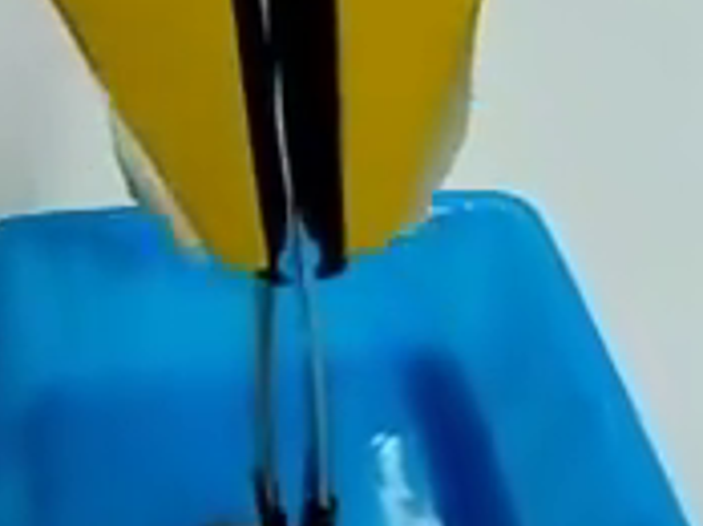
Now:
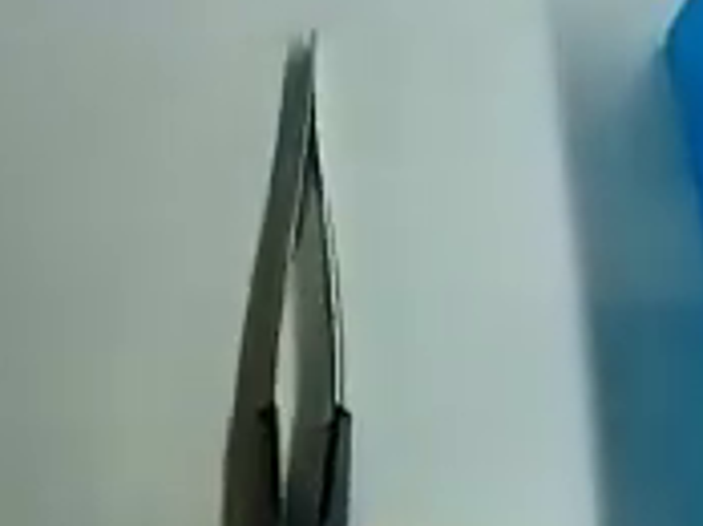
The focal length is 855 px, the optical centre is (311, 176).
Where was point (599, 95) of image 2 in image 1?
out of view
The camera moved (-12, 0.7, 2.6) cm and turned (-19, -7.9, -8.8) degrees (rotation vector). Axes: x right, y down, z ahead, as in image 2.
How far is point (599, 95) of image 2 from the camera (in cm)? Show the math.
Match in image 1: out of view, so can't triangulate
Depth ≈ 17.5 cm
